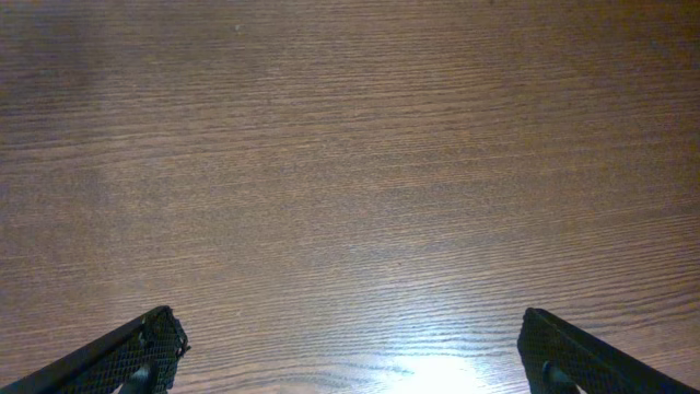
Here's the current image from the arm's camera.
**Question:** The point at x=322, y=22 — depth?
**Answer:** about 0.247 metres

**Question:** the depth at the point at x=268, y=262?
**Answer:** about 0.240 metres

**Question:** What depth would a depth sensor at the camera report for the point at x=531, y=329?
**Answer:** about 0.089 metres

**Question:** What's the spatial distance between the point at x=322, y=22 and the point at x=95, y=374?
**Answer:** about 0.241 metres

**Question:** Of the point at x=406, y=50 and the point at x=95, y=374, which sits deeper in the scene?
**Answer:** the point at x=406, y=50

